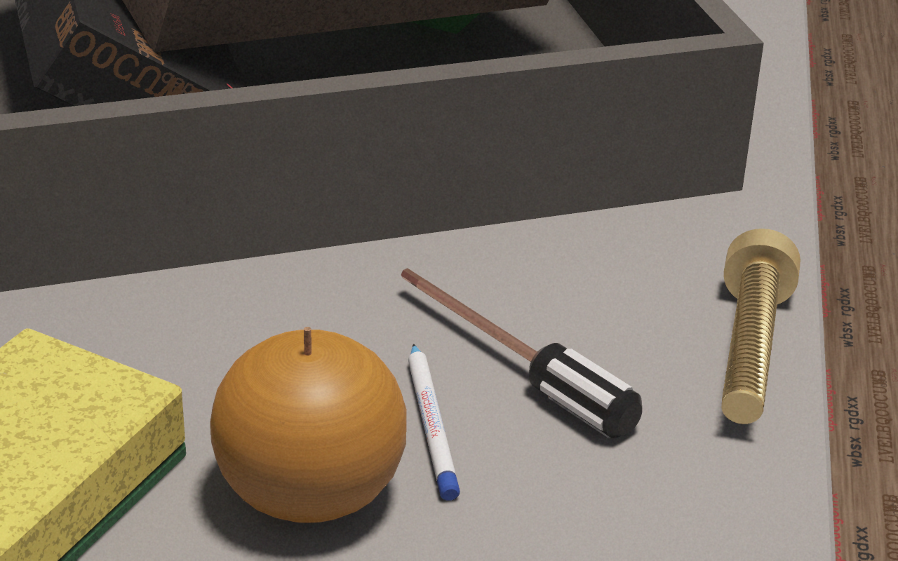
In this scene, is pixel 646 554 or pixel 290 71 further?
pixel 290 71

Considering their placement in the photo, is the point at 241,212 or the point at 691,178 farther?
the point at 691,178

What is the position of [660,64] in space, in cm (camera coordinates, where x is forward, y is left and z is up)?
(75.6, -9.1, 9.3)

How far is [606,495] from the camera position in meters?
0.632

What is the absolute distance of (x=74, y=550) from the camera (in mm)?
593

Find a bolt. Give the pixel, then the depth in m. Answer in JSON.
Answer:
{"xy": [758, 294], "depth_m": 0.700}

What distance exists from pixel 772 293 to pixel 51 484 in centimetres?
29.4

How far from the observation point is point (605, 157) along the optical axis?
2.544ft

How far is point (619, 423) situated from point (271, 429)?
14.0 centimetres

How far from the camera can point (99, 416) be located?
609 millimetres

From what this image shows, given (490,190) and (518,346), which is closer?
(518,346)

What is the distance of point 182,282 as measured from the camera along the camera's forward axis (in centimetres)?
73.4

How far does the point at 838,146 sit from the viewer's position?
248.3 cm

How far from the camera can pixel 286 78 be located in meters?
0.878

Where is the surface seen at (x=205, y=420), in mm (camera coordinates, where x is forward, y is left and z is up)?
(660, 91, -52)

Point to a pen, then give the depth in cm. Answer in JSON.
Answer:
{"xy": [433, 426], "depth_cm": 65.0}

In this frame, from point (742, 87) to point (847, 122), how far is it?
182.7 centimetres

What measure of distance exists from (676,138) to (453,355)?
159 mm

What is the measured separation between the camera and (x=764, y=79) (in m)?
0.898
